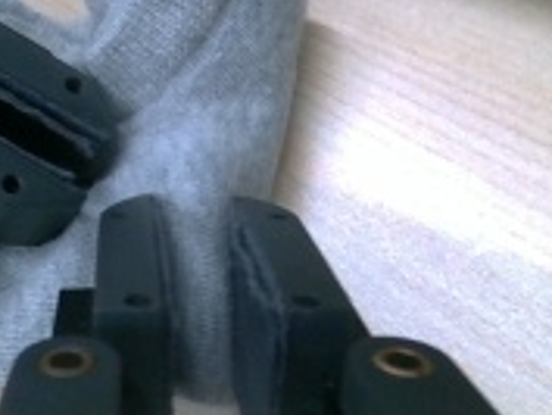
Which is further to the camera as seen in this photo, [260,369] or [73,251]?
[73,251]

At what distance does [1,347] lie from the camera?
101mm

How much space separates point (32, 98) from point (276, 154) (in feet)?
0.136

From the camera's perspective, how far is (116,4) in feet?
0.348

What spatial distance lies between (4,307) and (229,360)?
0.040 metres

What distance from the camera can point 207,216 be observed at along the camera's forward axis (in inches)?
3.81

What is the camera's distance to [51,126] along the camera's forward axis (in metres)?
0.098

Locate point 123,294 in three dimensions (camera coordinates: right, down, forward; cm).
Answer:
(-1.6, 0.9, 7.0)

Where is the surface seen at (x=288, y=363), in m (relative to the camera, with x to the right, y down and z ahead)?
(0.001, 0.016, 0.071)

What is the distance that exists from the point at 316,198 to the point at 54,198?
0.046 metres

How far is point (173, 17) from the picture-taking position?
10.4 centimetres

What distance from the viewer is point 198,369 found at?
0.092 meters

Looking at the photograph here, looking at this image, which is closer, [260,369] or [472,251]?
[260,369]

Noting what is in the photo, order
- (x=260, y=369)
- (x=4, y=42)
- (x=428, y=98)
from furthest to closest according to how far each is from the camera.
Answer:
(x=428, y=98), (x=4, y=42), (x=260, y=369)

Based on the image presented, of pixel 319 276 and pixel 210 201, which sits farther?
pixel 210 201

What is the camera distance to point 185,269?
9.4 cm

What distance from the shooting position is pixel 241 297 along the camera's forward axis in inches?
3.31

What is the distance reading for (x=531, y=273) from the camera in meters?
0.106

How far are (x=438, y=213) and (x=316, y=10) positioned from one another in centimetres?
4.8

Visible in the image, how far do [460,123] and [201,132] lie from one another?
0.043m

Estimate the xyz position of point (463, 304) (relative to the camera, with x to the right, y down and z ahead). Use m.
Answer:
(0.026, 0.014, 0.106)

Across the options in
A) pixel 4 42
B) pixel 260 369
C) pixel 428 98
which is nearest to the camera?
pixel 260 369
